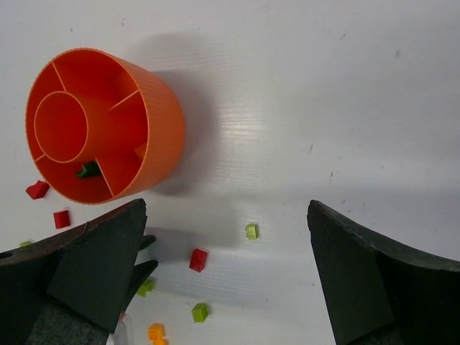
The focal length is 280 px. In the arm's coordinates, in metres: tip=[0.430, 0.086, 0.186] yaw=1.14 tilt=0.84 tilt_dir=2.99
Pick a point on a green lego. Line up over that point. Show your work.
Green lego: pixel (200, 313)
Where the gripper would land: (279, 175)
Offset right in the image ≈ -0.094 m
Offset up in the image ≈ -0.170 m
Image right, in the arm's axes = (cos(yaw), sin(yaw)) = (cos(1.14), sin(1.14)) = (0.418, 0.909)
Image up, in the arm's axes = (-sin(yaw), cos(yaw)) = (-0.909, 0.418)
Move = offset right × image right + offset up × image up = -0.094 × (0.418, 0.909) + (-0.170) × (-0.909, 0.418) = (0.115, -0.157) m
Target = tip + move = (0.430, 0.086) + (0.115, -0.157) = (0.545, -0.071) m
Distance to move = √(0.115² + (-0.157)²) = 0.195 m
Already lined up (within 0.02 m)? 0.195 ≥ 0.02, so no
